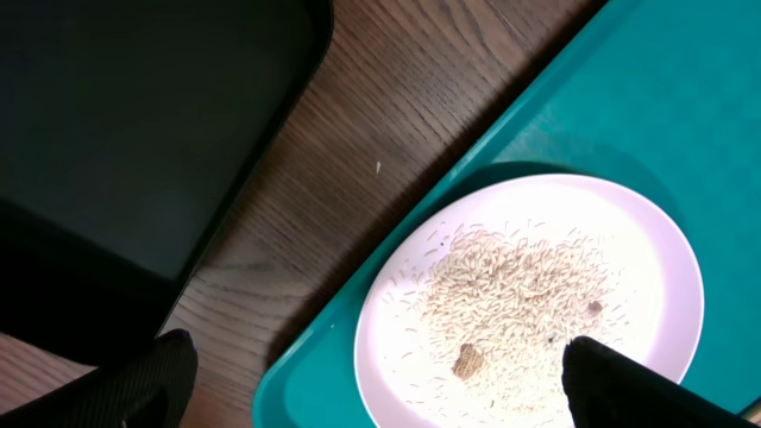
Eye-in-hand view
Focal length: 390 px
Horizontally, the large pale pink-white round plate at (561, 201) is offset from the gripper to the right.
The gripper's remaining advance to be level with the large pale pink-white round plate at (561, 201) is 0.102 metres.
